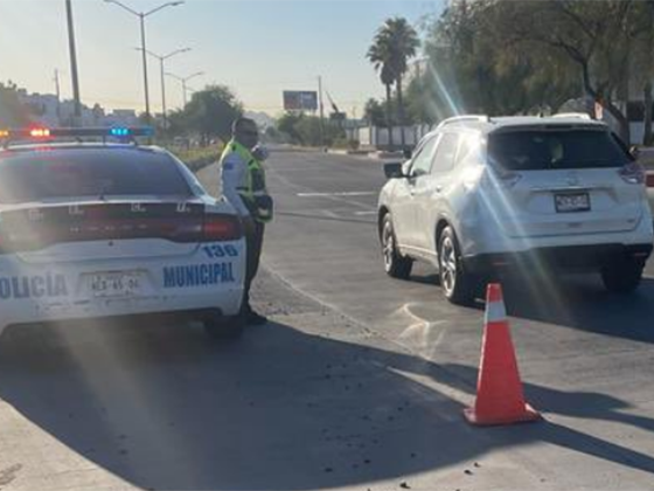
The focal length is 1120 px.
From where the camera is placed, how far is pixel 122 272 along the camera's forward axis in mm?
7516

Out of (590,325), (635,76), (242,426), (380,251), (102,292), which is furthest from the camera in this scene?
(635,76)

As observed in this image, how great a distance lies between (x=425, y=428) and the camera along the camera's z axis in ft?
20.0

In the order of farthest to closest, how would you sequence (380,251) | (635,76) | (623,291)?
(635,76) → (380,251) → (623,291)

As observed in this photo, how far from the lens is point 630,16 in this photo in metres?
28.3

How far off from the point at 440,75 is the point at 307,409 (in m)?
51.5

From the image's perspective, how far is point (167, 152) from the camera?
30.0 ft

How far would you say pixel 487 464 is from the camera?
214 inches

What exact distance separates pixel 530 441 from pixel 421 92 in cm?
6229

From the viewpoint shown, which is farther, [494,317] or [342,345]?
[342,345]

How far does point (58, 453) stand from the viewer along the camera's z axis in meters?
5.79

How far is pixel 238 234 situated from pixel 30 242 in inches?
57.4

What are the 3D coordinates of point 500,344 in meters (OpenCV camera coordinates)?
(0.96, 0.55, 6.21)

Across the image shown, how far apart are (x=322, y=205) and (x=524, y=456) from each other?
66.9ft

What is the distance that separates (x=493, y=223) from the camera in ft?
32.1

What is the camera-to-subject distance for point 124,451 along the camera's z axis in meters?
5.78

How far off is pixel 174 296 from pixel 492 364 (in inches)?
98.0

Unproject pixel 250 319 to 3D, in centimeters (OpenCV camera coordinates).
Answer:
(-65, 63, 947)

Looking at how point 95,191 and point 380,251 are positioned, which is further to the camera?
point 380,251

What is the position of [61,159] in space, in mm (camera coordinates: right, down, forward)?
(-2045, -661, 8553)

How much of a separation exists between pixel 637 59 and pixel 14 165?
26015 mm

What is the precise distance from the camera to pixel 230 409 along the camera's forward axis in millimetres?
6587

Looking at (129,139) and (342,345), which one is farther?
(129,139)
